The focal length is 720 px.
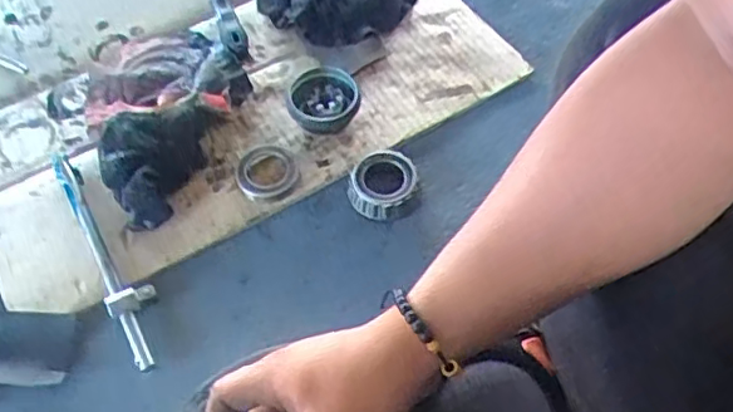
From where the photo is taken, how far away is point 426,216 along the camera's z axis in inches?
26.71

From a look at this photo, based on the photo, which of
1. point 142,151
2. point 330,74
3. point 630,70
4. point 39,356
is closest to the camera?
point 630,70

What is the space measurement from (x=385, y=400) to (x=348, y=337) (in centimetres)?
4.3

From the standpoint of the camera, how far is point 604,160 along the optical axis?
1.251 feet

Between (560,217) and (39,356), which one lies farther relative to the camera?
(39,356)

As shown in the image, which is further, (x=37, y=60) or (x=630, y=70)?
(x=37, y=60)

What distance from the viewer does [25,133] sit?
742 millimetres

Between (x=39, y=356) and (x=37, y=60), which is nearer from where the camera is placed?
(x=39, y=356)

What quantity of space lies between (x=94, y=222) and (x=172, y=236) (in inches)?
3.27

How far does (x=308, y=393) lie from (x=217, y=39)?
50.5 centimetres

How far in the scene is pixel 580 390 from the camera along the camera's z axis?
0.46m

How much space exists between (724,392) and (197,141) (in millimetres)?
511

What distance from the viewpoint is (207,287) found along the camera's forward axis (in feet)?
2.11

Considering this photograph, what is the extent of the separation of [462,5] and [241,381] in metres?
0.55

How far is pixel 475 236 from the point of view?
0.41m

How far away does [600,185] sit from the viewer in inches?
15.10

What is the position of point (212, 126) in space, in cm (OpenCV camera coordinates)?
(-15.4, -8.0, 72.2)

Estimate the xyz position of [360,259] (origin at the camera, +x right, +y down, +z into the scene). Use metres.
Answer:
(-0.005, 0.050, 0.669)

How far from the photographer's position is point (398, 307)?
401mm

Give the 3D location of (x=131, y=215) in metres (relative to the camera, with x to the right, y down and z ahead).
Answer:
(-0.217, 0.009, 0.663)

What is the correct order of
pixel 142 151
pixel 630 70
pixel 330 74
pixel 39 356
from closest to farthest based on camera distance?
pixel 630 70
pixel 39 356
pixel 142 151
pixel 330 74

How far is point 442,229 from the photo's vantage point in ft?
2.22

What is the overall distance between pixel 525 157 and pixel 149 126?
15.79 inches
